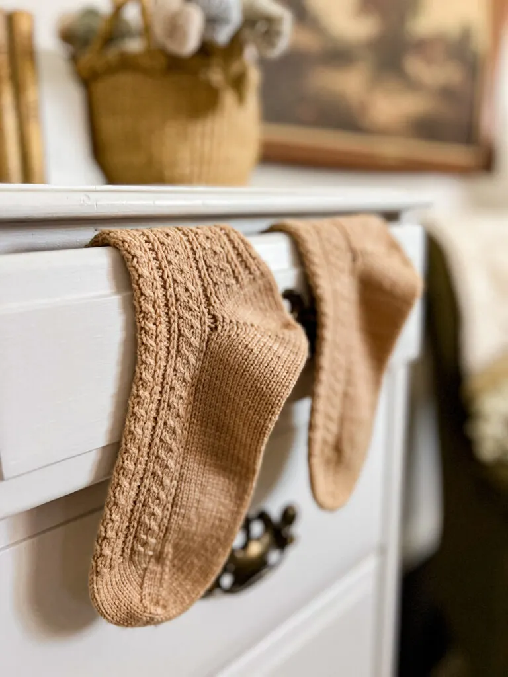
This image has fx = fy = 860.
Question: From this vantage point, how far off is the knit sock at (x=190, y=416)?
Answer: 52.2 centimetres.

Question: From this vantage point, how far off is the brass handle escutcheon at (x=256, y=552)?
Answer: 64.5 centimetres.

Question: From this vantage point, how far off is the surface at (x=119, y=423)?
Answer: 49.9 centimetres.

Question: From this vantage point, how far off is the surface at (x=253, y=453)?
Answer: 53.0 centimetres.

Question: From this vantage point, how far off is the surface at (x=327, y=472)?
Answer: 62.5 centimetres.

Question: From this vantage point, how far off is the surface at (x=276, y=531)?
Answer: 66.5 centimetres.

